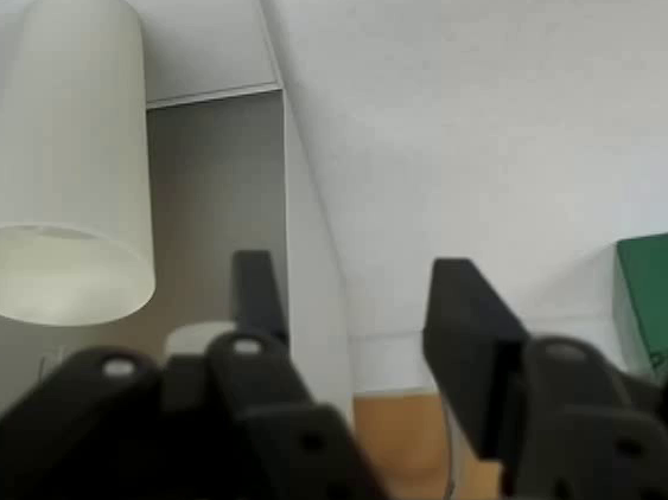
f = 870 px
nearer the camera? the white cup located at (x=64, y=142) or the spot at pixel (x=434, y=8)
The white cup located at (x=64, y=142)
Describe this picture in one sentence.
Dark gripper fingers reach forward in front of pale surfaces, with a large white cylinder hanging at the upper left and part of a green object at the right edge.
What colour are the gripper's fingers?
The gripper's fingers are black.
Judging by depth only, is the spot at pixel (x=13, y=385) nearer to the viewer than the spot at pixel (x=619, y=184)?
Yes
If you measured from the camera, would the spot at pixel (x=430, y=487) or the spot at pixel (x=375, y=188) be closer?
The spot at pixel (x=375, y=188)
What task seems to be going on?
Unclear; nothing is visibly being gripped.
